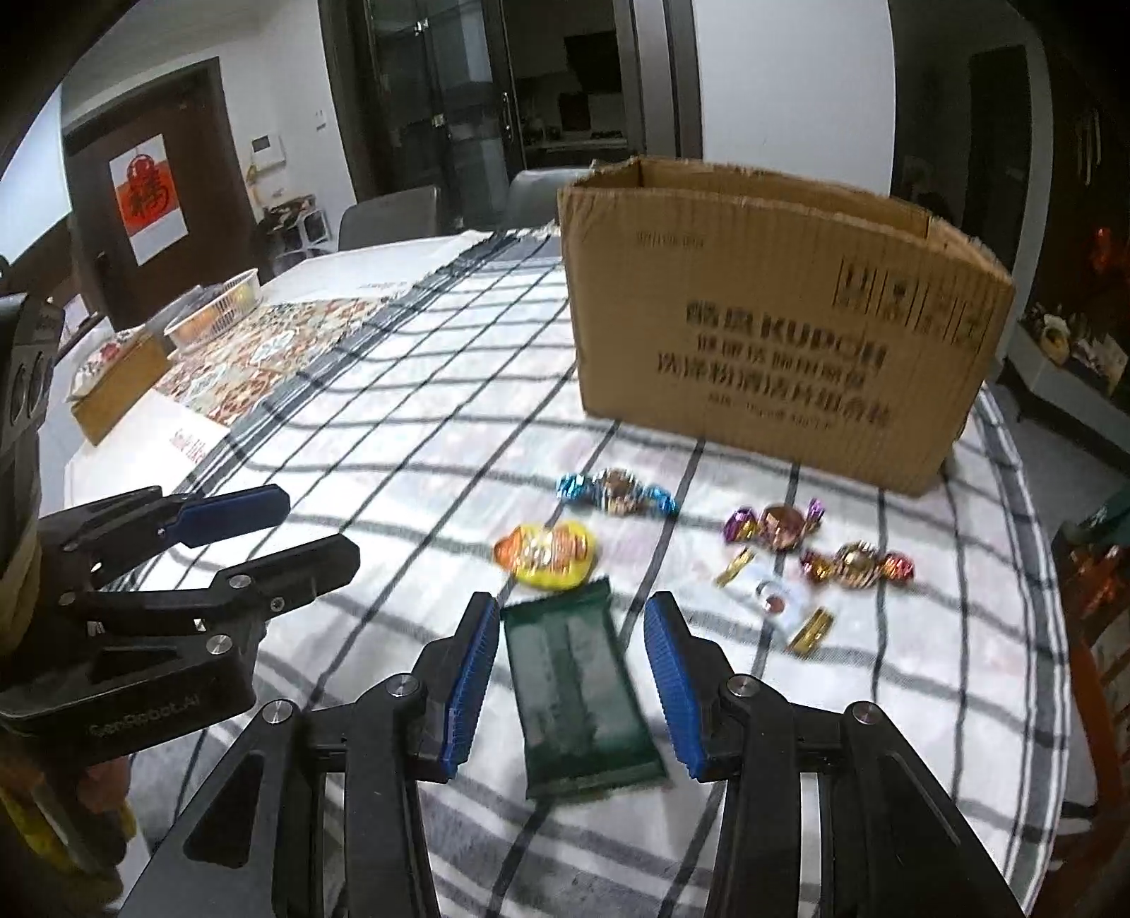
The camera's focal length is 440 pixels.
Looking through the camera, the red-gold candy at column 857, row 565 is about 0.17 m away.
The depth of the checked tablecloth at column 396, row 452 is 0.29 m.
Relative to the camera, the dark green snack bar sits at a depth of 0.16 m.
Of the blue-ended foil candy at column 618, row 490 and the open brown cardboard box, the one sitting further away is the blue-ended foil candy.
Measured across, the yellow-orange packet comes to 0.03 m.
